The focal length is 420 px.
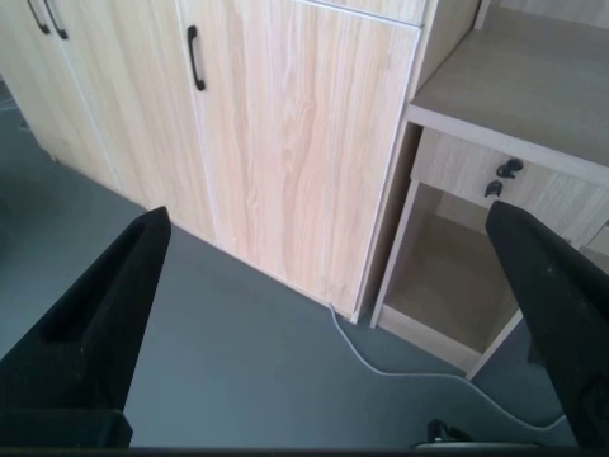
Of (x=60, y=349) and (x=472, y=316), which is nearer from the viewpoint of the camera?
(x=60, y=349)

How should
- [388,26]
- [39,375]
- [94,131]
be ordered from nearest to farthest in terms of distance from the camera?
[39,375] → [388,26] → [94,131]

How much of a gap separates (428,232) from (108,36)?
92.4 centimetres

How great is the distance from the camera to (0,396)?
0.069 m

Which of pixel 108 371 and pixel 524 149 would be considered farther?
pixel 524 149

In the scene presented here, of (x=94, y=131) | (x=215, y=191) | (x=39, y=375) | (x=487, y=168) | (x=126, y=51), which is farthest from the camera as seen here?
(x=94, y=131)

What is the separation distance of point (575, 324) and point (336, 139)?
67.5 centimetres

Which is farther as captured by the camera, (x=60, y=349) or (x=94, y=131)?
(x=94, y=131)

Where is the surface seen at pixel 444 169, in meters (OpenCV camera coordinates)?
(0.228, -0.096, 0.694)

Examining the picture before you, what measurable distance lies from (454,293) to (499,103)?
0.562m

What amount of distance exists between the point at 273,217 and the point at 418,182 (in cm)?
36.3

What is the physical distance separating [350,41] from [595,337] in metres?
0.611

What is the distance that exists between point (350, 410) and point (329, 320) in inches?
9.44

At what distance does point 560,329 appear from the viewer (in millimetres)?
98

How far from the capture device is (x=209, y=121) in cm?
87.4

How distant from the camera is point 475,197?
693mm

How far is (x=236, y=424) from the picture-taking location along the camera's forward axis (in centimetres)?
95.3

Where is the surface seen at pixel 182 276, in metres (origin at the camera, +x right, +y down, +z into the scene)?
(-0.363, 0.142, 1.206)

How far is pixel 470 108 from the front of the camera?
2.099 ft

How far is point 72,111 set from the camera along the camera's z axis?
111.8 centimetres

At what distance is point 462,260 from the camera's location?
1136 mm

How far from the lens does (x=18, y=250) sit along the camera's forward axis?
121.8 cm

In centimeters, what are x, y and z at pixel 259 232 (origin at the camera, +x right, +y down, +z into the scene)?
(-11.6, 1.3, 104.4)
